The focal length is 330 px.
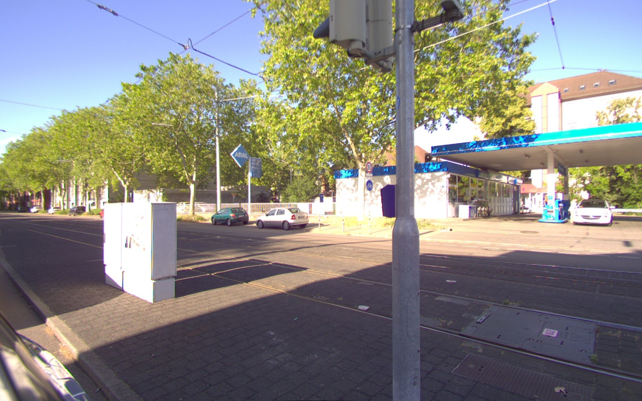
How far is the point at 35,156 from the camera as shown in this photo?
6027 cm

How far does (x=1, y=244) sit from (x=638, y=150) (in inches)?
1365

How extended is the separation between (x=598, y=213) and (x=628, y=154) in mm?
8859

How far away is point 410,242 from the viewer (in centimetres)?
1380

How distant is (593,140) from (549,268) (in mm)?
15271

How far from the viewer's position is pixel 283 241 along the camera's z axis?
498 inches

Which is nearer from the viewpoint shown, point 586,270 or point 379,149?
point 586,270

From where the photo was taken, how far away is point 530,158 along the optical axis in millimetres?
24876

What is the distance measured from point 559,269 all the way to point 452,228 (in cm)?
1193

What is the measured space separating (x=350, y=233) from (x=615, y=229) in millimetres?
13291

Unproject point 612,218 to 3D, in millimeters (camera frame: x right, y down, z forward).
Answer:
(16184, 984, 18197)

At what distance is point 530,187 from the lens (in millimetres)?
48228

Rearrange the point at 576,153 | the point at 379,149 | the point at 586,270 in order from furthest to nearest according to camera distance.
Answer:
the point at 576,153 → the point at 379,149 → the point at 586,270

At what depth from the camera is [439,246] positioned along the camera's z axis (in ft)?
39.7

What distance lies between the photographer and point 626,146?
66.2 feet

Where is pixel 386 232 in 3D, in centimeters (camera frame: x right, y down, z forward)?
(380, 174, 1796)

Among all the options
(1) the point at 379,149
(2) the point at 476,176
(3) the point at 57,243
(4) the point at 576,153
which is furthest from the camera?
(2) the point at 476,176

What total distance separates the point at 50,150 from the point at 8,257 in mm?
57401

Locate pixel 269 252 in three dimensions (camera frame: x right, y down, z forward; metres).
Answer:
(-1.33, 1.48, 9.52)

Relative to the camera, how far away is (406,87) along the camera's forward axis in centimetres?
194

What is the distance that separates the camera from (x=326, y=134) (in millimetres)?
23346

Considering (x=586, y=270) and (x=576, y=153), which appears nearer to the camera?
(x=586, y=270)

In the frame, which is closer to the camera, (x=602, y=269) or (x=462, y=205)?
(x=602, y=269)
